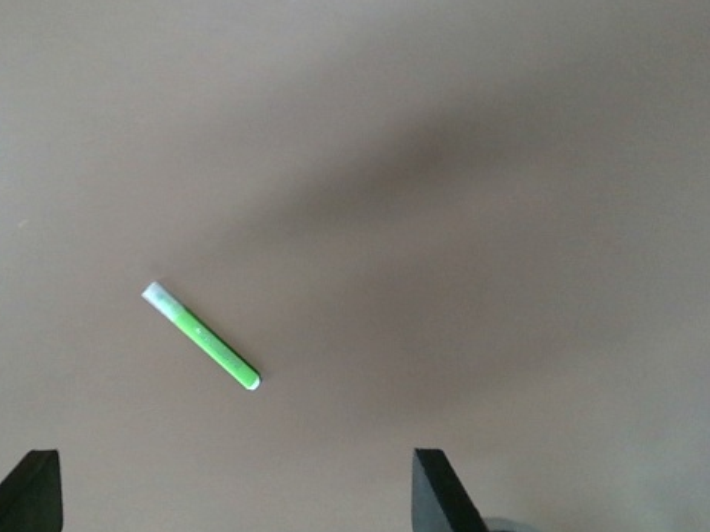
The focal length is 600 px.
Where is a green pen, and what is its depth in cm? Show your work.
Position in the image: (190, 325)
Edges: (147, 287), (257, 385)
Apparent size = √((257 − 147)² + (385 − 287)²) = 147 px
Actual size ≈ 13.0 cm
Distance from the camera = focal length × actual size ÷ apparent size = 600 × 13.0 ÷ 147 = 53.1 cm
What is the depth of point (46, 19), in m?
0.423
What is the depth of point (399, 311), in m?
0.483
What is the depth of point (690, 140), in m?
0.396
